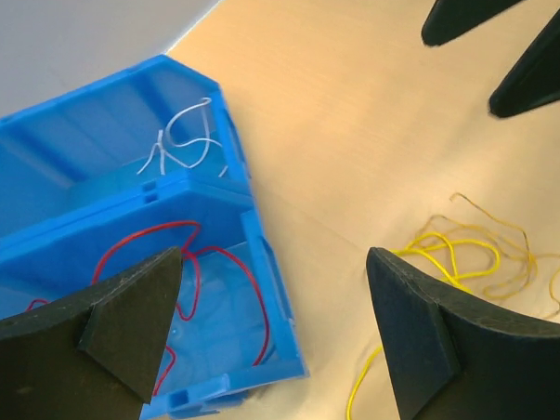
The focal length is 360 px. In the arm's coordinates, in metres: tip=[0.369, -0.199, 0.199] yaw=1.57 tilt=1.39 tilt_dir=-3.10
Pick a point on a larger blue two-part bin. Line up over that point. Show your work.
Larger blue two-part bin: pixel (69, 194)
Spot straight below the gripper: (332, 334)
Gap right in the image ≈ -0.298 m
Gap up in the image ≈ 0.167 m
Image right, in the arm's axes = (cos(yaw), sin(yaw)) = (cos(1.57), sin(1.57)) = (0.001, 1.000)
Image up, in the arm's axes = (-sin(yaw), cos(yaw)) = (-1.000, 0.001)
Move = gap right × image right + gap up × image up = -0.298 × (0.001, 1.000) + 0.167 × (-1.000, 0.001) = (-0.167, -0.298) m
New position = tip + move = (0.369, -0.199) + (-0.167, -0.298) = (0.202, -0.497) m
Length of the move = √((-0.167)² + (-0.298)²) = 0.342 m
Lined up already (within 0.02 m)? 0.342 ≥ 0.02, so no
